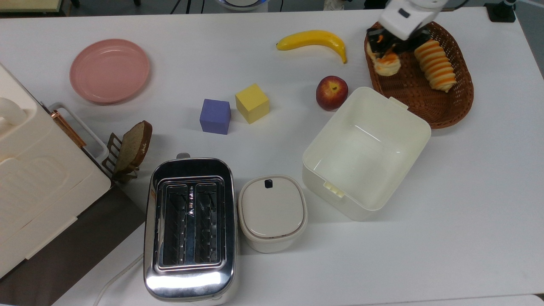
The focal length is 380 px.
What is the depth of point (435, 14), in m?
0.686
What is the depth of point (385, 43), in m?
0.824
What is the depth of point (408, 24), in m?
0.669
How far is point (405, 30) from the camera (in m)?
0.670
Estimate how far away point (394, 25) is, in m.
0.674
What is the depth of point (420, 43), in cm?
81.8
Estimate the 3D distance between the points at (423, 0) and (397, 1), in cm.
4.6
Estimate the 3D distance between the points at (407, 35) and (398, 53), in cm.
18.1
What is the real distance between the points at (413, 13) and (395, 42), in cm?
12.9
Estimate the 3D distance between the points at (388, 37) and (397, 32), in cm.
11.8
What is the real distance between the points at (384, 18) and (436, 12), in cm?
9.4
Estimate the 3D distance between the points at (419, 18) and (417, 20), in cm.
0.4
